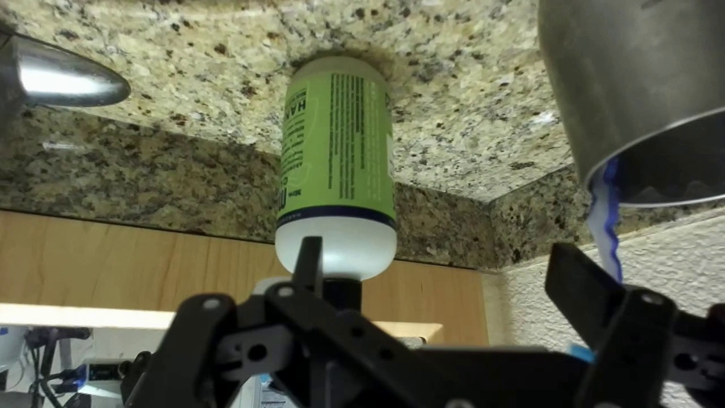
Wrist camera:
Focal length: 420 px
How do the green soap bottle located at column 340, row 142 and point column 235, row 356 compare, which is closer to the camera? Reply in plain English. Of point column 235, row 356 and the green soap bottle located at column 340, row 142, the one nearer the lens is point column 235, row 356.
How do point column 25, row 301 and point column 661, row 198 compare, which is closer to the camera? Reply in plain English. Of point column 661, row 198 and point column 25, row 301, the one nearer the lens is point column 661, row 198.
How do point column 162, row 112 and point column 601, row 331 compare, which is closer to the camera? Reply in plain English. Of point column 601, row 331 and point column 162, row 112, the one nearer the lens is point column 601, row 331.
Is point column 224, row 129 less than 80 cm out from the lens? yes
From the camera, how far is point column 657, row 285? Roughly is fine. Reply in plain English. The z-distance from the camera to point column 657, row 285 is 32 cm.
Give an estimate of the distance between point column 25, row 301 and the green soap bottle located at column 340, row 142. Roughly is fine. Reply in plain English. Between point column 25, row 301 and the green soap bottle located at column 340, row 142, the distance is 21 cm.
